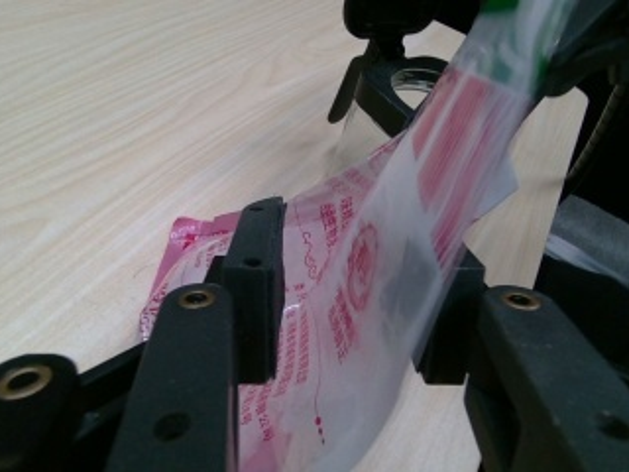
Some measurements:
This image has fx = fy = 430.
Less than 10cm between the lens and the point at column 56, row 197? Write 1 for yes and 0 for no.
0
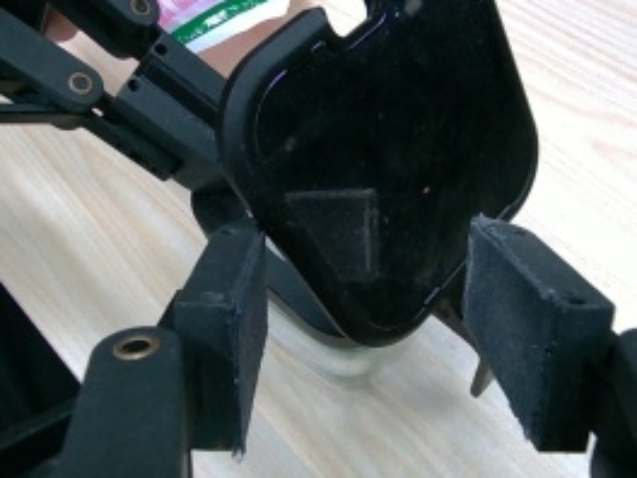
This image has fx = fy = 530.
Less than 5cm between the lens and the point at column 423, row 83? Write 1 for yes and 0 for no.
0
